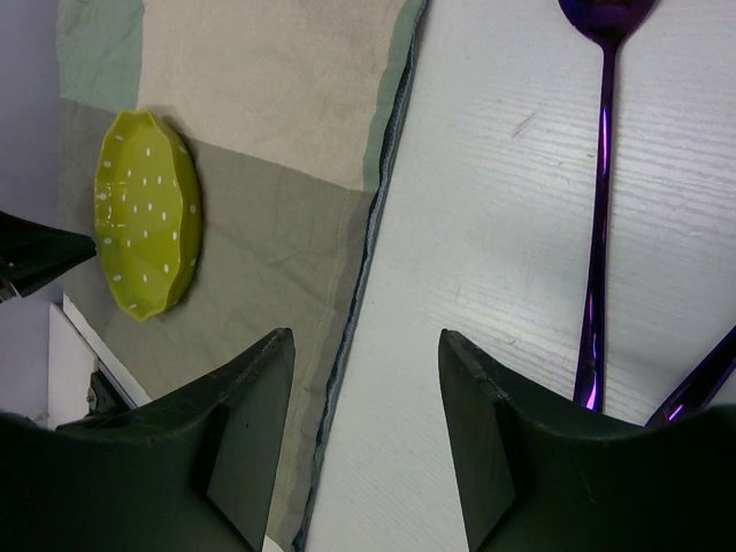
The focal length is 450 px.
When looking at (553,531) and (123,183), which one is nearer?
(553,531)

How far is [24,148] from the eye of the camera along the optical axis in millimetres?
600

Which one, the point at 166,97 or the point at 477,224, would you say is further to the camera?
the point at 166,97

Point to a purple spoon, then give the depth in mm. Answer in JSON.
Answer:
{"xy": [600, 173], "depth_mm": 177}

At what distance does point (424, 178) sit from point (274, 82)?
0.448ft

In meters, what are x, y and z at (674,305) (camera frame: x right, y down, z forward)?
(0.115, 0.011, 0.166)

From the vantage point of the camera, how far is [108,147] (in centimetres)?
44.3

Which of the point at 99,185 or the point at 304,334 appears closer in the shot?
the point at 304,334

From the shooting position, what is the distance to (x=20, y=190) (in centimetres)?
61.2

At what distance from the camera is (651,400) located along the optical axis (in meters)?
0.173

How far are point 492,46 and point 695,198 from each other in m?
0.107

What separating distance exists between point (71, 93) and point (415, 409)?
1.867 ft

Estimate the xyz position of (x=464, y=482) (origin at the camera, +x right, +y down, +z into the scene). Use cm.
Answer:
(2.4, 5.1, 11.0)

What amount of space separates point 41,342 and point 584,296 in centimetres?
79.4

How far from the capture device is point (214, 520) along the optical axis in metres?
0.075

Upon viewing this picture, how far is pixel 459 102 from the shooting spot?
8.57 inches

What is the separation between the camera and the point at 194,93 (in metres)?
0.365

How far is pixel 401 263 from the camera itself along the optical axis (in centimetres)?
24.6
